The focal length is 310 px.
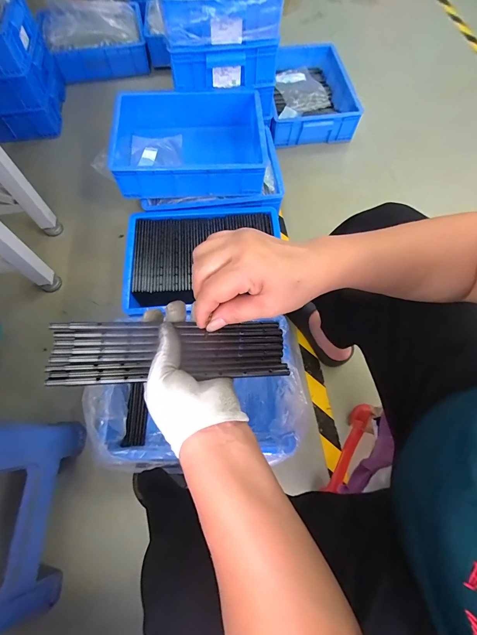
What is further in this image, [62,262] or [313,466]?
[62,262]

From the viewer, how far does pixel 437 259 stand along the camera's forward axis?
29.4 cm

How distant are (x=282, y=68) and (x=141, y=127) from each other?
2.420 ft

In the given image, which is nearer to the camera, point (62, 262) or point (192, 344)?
point (192, 344)

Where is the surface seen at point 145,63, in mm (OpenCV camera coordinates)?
(-390, -1070, 1304)

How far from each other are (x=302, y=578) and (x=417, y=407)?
0.29 metres

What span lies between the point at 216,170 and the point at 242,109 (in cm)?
30.4

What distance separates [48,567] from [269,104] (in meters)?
1.36

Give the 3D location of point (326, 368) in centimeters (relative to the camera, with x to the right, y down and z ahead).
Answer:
(22.5, 13.0, 79.4)

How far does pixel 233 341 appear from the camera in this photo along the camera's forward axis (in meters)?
0.33

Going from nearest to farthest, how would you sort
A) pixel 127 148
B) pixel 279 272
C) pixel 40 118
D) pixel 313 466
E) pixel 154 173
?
pixel 279 272, pixel 313 466, pixel 154 173, pixel 127 148, pixel 40 118

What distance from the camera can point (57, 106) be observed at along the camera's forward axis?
3.797 ft

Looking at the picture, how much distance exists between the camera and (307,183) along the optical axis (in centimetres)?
109.8

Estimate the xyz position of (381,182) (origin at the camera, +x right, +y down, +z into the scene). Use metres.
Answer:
(0.490, -0.462, 1.060)

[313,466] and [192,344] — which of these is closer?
[192,344]

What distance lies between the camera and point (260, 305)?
0.854ft

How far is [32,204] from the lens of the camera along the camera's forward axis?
862 mm

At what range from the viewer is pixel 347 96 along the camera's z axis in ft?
3.76

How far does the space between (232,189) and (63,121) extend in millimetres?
772

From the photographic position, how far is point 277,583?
209 millimetres

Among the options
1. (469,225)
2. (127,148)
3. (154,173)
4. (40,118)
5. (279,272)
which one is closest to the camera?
(279,272)

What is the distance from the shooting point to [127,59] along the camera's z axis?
1260 mm

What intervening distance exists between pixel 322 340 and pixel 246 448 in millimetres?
512
